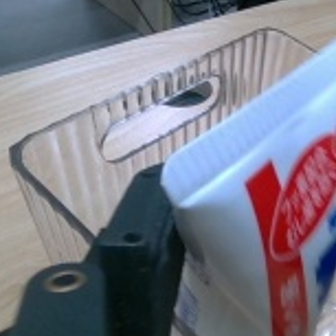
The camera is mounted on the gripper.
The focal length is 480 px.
- From where this photo was taken, how far away is the spot at x=60, y=44? Use a full sentence.
- The spot at x=60, y=44 has a depth from the camera of 167.2 centimeters.
- How far away from the viewer does the spot at x=42, y=299 sit? Use a full sentence.
- The distance between the lens and the spot at x=42, y=299 is 6.6 centimeters.
- I want to know how far the spot at x=108, y=255 is from the camera. Tell me briefly.
- The depth of the spot at x=108, y=255 is 7.3 centimeters.
- Range to the spot at x=172, y=82? Use a full sentence.
- The distance between the lens and the spot at x=172, y=82 is 17.3 centimeters.
- How far apart are the spot at x=264, y=60 and the spot at x=3, y=51 in real space, point to point? Use a full sentence.
- The actual distance between the spot at x=264, y=60 and the spot at x=3, y=51 is close to 159.3 centimeters.
- Give the depth of the spot at x=179, y=7 relative to the camera. Use a full sentence.
- The camera is separated from the spot at x=179, y=7 by 173.9 centimeters.
- Looking at this photo, would you say the spot at x=264, y=60 is nearer to the camera than the spot at x=3, y=51? True or false?
- True
